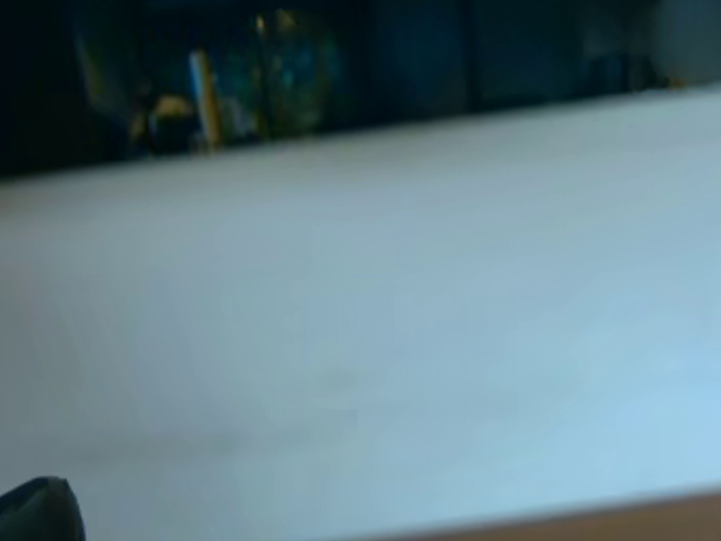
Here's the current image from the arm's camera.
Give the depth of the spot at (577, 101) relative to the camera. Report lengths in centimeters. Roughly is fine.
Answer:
It's about 57 cm away.
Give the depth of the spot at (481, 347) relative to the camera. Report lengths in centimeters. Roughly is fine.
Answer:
It's about 63 cm away.
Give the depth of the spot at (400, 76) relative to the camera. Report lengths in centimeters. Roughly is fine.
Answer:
It's about 57 cm away.
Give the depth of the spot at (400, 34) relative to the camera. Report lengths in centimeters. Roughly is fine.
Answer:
It's about 57 cm away.
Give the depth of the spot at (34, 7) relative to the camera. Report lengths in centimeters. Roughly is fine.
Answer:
It's about 57 cm away.
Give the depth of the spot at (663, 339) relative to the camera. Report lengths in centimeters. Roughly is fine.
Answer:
It's about 62 cm away.
